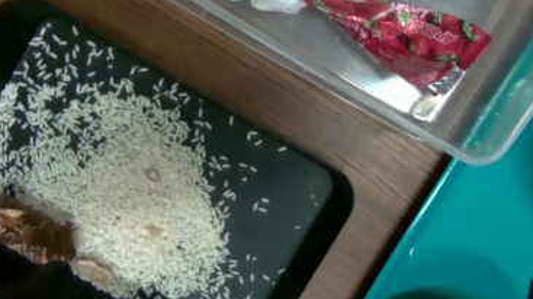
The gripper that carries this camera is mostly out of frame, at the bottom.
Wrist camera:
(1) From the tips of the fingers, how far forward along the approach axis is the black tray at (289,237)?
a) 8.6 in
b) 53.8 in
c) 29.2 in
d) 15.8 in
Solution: a
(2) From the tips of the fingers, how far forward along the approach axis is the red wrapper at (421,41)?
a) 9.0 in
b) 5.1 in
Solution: a
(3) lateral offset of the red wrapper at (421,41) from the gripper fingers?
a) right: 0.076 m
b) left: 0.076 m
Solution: a
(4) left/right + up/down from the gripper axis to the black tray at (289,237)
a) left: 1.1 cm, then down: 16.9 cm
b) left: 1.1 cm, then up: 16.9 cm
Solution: a
